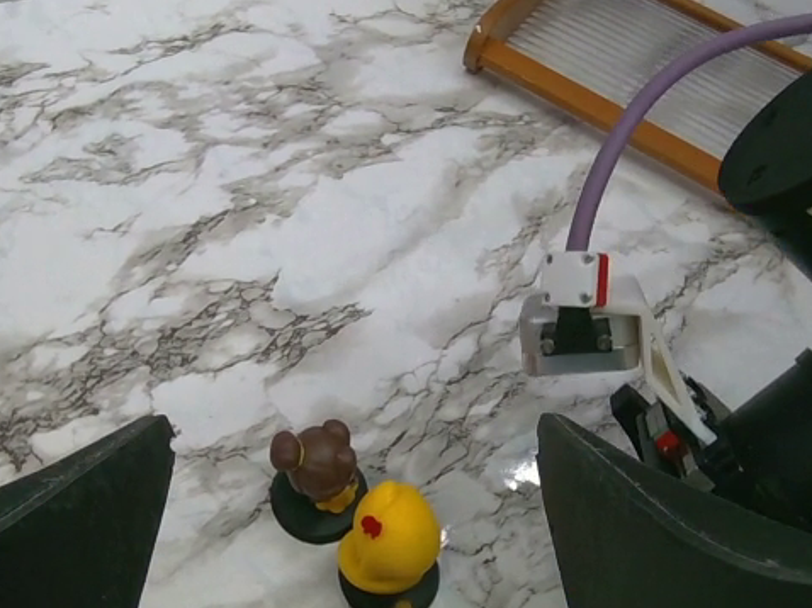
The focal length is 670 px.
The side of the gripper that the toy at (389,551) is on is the right.
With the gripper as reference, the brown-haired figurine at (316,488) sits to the left.
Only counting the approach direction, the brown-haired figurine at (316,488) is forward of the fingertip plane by 5 cm.
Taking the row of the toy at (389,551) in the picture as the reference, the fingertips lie above it.
